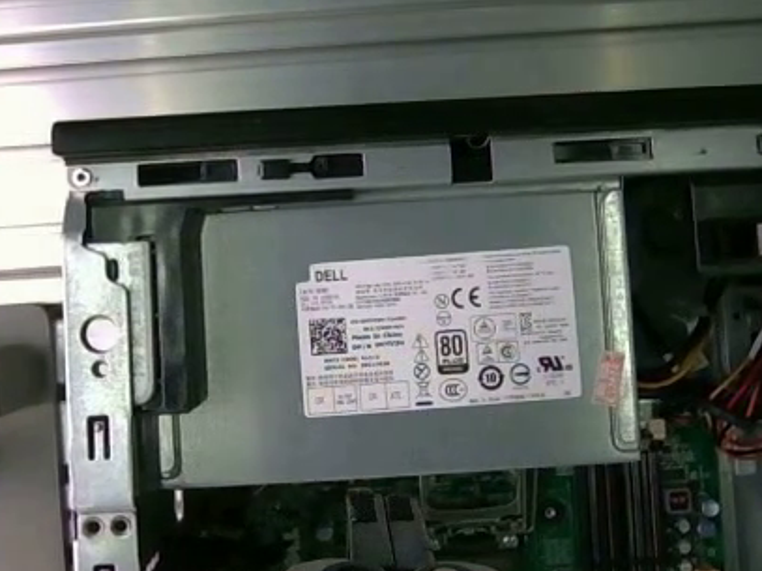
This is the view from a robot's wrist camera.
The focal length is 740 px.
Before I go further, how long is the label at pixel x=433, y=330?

Measured along its longest side, the label at pixel x=433, y=330 is about 77mm.

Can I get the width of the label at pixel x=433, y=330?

Measured across, the label at pixel x=433, y=330 comes to 41mm.

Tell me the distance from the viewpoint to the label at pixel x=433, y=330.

The camera is separated from the label at pixel x=433, y=330 by 206mm.

